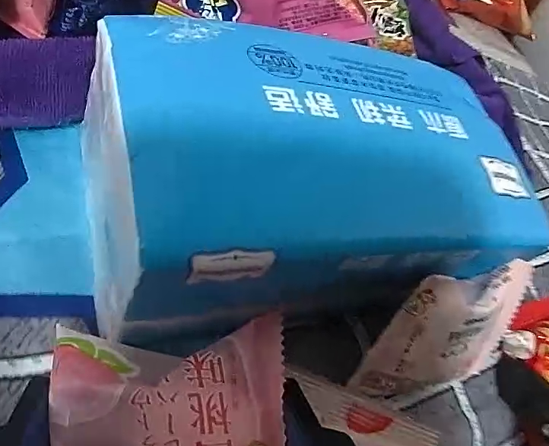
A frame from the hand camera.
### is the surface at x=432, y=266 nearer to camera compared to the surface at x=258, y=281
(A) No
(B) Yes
A

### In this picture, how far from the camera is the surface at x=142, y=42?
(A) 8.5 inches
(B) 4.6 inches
B

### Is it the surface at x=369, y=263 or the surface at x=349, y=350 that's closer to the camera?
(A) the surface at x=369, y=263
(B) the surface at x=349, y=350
A

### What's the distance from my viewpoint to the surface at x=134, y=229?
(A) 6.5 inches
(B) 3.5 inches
B

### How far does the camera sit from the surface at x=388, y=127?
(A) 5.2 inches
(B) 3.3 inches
A

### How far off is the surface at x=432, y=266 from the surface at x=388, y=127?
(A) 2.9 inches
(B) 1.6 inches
B

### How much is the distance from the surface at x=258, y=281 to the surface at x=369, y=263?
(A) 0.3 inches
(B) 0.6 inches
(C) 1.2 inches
C

